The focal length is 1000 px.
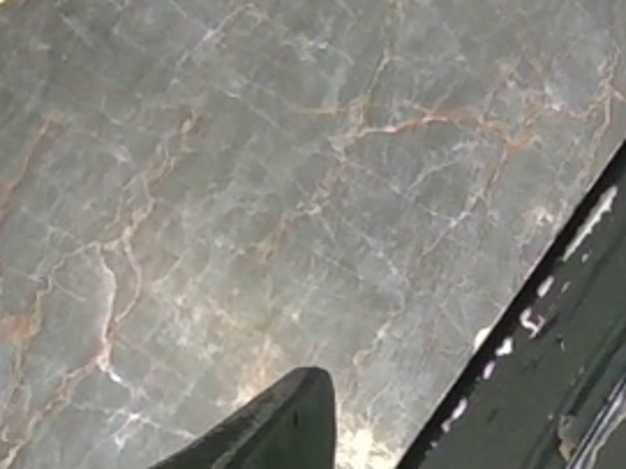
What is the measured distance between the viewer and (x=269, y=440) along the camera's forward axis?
113 mm

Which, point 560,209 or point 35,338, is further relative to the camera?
point 560,209

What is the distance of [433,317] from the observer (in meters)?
0.397

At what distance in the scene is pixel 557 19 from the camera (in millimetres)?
439

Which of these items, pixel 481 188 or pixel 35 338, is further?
pixel 481 188

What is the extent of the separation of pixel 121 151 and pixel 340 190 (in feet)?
0.264

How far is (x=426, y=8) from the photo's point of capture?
1.348 ft

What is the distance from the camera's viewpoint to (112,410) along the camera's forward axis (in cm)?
34.5

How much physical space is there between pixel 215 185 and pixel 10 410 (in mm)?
99

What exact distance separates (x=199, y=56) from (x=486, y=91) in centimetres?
12.1

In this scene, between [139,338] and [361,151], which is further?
[361,151]

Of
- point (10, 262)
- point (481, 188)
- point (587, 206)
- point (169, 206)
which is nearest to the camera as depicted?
point (10, 262)

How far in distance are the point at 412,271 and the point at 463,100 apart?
0.076 m

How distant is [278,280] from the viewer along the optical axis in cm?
37.3

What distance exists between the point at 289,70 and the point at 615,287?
6.86 inches

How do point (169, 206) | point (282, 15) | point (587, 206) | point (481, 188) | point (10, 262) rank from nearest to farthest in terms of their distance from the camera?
1. point (10, 262)
2. point (169, 206)
3. point (282, 15)
4. point (481, 188)
5. point (587, 206)

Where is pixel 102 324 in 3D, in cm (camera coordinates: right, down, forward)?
(-6.6, 3.0, 34.7)

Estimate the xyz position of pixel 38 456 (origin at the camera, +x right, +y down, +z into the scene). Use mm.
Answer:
(-83, 70, 335)

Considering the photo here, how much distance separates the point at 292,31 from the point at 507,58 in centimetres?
9.8

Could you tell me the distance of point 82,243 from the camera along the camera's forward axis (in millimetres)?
347

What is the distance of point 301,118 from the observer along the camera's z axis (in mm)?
383

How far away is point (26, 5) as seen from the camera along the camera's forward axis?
0.348 metres

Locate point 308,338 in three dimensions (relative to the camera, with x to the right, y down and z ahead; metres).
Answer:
(0.000, 0.038, 0.375)
